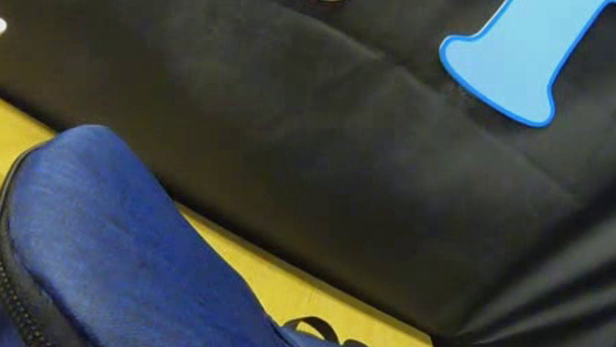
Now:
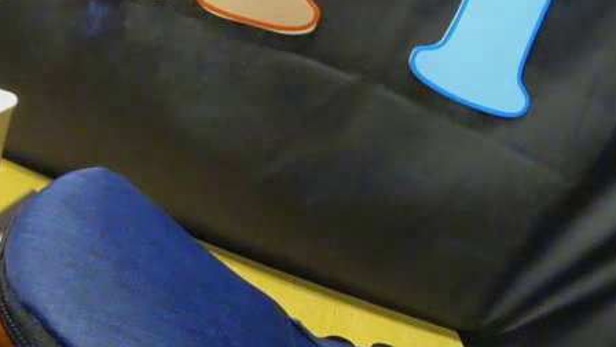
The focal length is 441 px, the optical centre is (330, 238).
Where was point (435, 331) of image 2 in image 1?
[408, 332]
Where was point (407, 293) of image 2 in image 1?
[385, 292]
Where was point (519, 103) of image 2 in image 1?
[543, 113]
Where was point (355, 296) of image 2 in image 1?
[333, 285]
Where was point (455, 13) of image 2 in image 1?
[498, 8]
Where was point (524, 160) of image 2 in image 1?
[536, 172]
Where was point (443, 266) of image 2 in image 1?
[428, 269]
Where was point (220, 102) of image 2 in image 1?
[227, 60]
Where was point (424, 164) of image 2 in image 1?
[431, 160]
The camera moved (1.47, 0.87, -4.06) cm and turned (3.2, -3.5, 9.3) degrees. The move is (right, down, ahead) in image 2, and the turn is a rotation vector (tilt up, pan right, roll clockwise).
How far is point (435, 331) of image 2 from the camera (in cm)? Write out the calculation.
In image 1: (408, 332)
Lens distortion: too large to triangulate
Depth ≈ 62.3 cm
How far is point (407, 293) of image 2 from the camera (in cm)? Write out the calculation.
In image 1: (385, 292)
Lens distortion: too large to triangulate
Depth ≈ 61.4 cm
